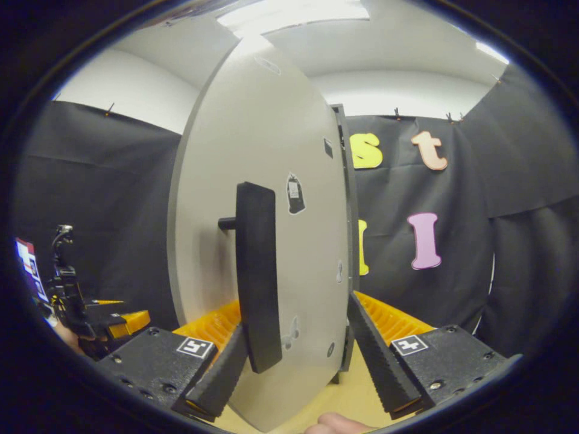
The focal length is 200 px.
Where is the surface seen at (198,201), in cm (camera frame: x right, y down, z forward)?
(-6.1, -1.2, 11.8)

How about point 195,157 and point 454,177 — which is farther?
point 454,177

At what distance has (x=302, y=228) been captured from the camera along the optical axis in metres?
0.226

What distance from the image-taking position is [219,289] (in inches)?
4.87

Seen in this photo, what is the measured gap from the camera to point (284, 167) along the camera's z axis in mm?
205

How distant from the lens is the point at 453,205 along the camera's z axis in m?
0.657

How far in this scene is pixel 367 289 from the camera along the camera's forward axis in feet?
2.416

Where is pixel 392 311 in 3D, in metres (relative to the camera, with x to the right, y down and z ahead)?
(0.065, 0.069, 0.097)

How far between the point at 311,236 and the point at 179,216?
0.557 ft

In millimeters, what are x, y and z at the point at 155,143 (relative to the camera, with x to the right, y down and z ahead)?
(-691, -433, 755)

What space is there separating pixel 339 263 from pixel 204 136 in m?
0.295

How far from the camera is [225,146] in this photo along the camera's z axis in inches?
5.48

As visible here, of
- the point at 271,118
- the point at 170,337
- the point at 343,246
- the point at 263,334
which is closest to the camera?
the point at 170,337

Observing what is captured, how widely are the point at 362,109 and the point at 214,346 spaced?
115.6 cm

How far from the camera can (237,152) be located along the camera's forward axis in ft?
0.491

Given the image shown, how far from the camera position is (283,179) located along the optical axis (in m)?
0.203

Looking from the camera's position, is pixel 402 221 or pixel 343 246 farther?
pixel 402 221

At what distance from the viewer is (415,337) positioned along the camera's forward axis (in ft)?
0.202

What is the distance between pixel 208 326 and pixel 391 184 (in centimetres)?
87.3

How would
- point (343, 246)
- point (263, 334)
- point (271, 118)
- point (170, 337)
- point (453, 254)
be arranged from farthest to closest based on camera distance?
point (453, 254), point (343, 246), point (271, 118), point (263, 334), point (170, 337)

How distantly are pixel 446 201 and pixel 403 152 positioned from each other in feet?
1.080

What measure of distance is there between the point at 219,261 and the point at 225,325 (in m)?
0.051

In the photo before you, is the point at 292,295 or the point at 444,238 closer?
the point at 292,295
